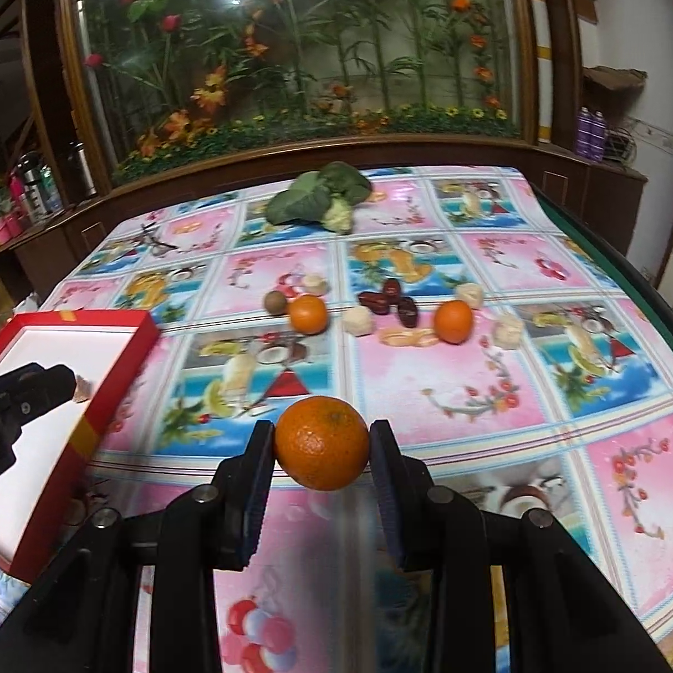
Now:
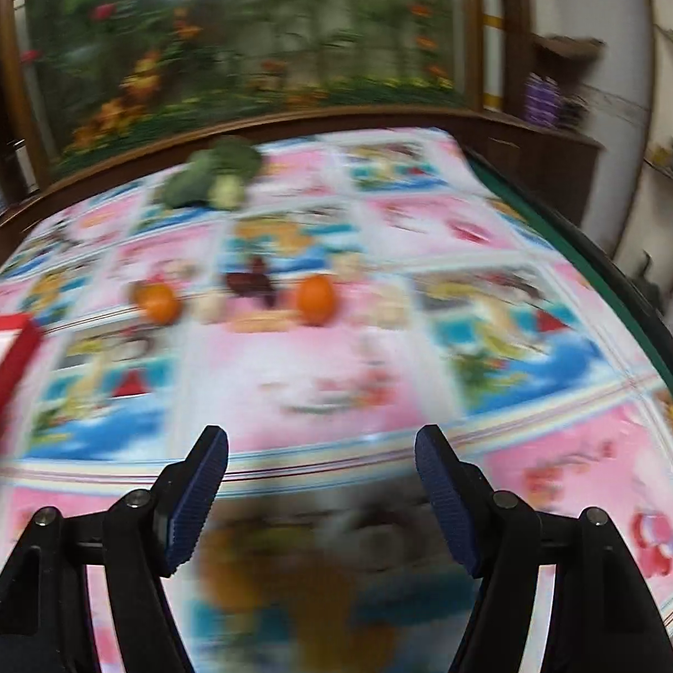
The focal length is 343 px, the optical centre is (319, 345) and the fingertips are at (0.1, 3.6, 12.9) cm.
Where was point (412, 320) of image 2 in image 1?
[523, 343]
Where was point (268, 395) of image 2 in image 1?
[423, 398]
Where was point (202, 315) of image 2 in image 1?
[351, 328]
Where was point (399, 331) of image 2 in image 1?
[514, 351]
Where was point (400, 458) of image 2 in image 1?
[532, 447]
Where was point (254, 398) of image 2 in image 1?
[413, 400]
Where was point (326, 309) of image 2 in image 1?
[464, 331]
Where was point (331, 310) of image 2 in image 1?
[469, 331]
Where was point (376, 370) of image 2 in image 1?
[503, 381]
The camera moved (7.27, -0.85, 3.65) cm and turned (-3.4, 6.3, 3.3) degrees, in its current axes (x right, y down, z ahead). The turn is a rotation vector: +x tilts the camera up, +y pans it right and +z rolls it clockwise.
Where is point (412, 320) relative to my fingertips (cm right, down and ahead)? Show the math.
Match in image 1: (523, 343)
Lens distortion: too large to triangulate
Depth by eye: about 20.9 cm
Right of the camera = (x - centre x) * depth / focal length = (412 - 319) * 20.9 / 343 = 5.7 cm
Down from the camera = (y - centre y) * depth / focal length = (320 - 345) * 20.9 / 343 = -1.5 cm
From the fingertips = (right, down, depth) - fingertips = (5.7, -1.5, 20.9) - (0.1, 3.6, 12.9) = (5.6, -5.1, 8.0) cm
Between the fingers? no
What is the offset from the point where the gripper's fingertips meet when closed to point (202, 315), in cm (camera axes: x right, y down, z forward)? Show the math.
Match in image 1: (351, 328)
Lens distortion: small
With the camera's turn undone = (351, 328) rotated by (3.4, -6.3, -3.3) degrees = (312, 307)
Parallax in x = 312 - 202 = 110 px
Pixels from centre = 312 - 319 = -7 px
Depth = (focal length * move right - pixels from centre * move ahead) / parallax = (343 * 7.27 - (-7) * 3.65) / 110 = (2493.61 - (-25.55)) / 110 = 2519.16 / 110 = 22.9 cm
Right of the camera: about -8.2 cm
Down from the camera: about -2.1 cm
From the fingertips = (right, down, depth) - fingertips = (-8.2, -2.1, 22.9) - (0.1, 3.6, 12.9) = (-8.3, -5.7, 10.0) cm
Between the fingers? no
